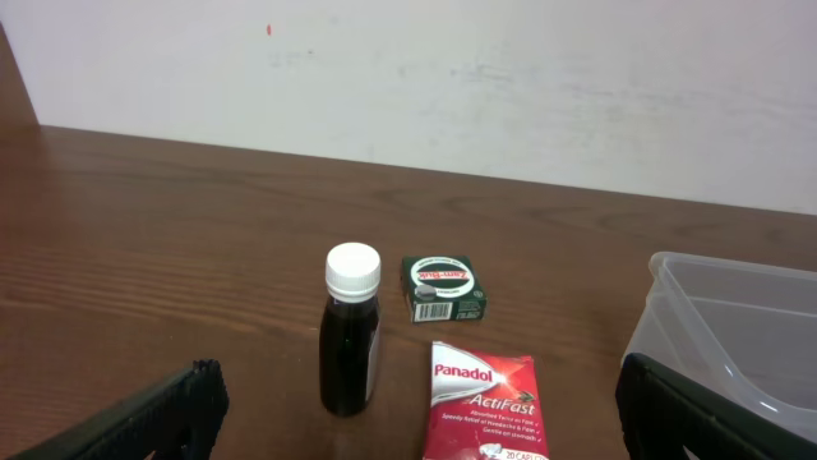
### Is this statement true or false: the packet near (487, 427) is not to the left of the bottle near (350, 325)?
True

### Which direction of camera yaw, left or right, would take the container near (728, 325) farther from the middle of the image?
Left

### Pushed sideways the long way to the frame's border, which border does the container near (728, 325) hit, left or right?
Left

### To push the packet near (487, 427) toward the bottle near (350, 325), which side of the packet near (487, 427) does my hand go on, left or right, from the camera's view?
Right

